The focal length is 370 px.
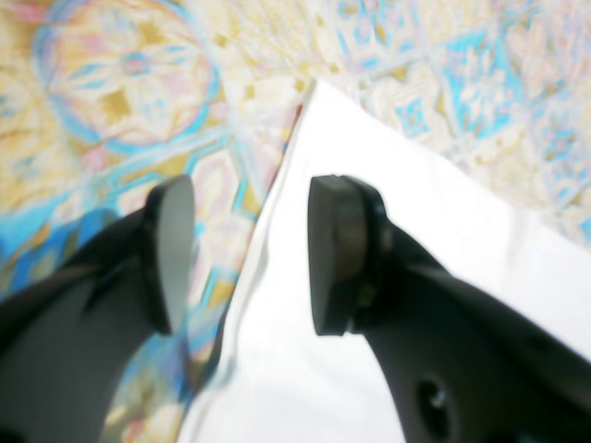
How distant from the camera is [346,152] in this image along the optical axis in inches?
9.85

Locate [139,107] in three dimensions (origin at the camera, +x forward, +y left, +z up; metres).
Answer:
(0.186, 0.081, 0.059)

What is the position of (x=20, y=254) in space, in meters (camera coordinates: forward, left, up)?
(0.156, 0.123, -0.015)

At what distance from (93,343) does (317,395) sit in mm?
182

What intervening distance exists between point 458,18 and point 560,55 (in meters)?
0.155

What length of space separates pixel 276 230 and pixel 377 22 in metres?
0.170

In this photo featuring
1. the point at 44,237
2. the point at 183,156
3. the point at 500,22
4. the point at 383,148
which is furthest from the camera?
the point at 500,22

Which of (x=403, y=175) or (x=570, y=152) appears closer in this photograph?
(x=403, y=175)

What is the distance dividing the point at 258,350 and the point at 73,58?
0.587ft

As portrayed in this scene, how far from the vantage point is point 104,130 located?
6.99 inches

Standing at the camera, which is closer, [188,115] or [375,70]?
[188,115]

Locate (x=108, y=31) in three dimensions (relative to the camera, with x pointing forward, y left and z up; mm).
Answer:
(182, 95, 97)

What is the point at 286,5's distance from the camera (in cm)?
23.6

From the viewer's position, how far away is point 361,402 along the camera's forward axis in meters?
0.242

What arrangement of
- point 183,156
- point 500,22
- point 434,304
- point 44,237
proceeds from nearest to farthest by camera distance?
point 434,304 < point 44,237 < point 183,156 < point 500,22

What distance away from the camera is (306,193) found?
0.233 metres

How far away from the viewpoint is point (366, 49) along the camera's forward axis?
0.264 meters

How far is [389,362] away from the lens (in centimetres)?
8.9

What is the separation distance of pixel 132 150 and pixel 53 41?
0.205 ft

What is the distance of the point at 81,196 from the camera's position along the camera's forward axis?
17.0 cm

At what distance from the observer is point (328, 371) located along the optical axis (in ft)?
0.760

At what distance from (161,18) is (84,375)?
0.191 m

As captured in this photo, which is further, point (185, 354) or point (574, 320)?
point (574, 320)
